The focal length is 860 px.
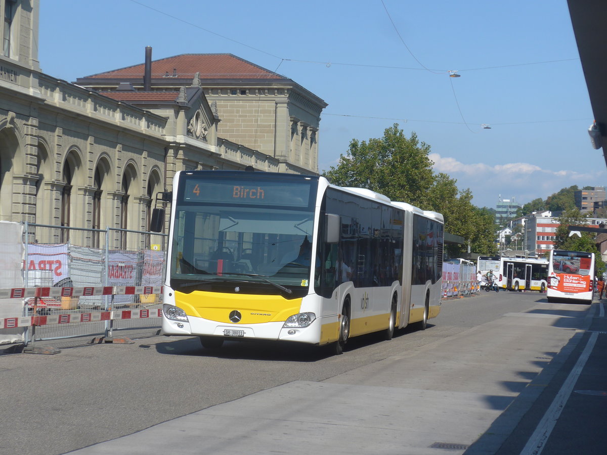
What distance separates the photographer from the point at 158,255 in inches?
760

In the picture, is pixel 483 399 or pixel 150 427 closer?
pixel 150 427

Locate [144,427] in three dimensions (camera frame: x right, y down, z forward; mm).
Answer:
(-1385, 1742, 7461)

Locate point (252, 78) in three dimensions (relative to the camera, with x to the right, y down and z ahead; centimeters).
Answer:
(-378, -1111, 6372)

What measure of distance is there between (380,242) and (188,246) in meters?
5.14

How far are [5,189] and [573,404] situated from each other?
2346cm

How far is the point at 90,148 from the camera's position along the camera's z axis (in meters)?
34.4

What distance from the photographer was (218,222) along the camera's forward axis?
43.6 ft

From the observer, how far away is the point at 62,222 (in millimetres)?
32875

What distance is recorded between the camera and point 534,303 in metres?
46.1

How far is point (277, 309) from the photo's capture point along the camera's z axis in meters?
12.9

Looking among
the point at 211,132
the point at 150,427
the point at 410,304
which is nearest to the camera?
the point at 150,427

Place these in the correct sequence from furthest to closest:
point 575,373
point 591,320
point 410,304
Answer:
point 591,320 → point 410,304 → point 575,373

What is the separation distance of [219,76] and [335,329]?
52844 mm

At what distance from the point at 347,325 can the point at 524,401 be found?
18.2ft

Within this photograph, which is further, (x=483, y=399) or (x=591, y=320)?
(x=591, y=320)

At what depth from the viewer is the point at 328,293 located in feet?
44.4

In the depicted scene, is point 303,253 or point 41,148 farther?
point 41,148

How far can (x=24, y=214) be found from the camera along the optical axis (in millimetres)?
29062

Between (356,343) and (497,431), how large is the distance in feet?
33.5

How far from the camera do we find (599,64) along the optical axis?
12.2 metres

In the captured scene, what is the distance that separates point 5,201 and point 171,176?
45.0ft

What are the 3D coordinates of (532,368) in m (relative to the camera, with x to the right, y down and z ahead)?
(3.60, 2.21, 13.47)
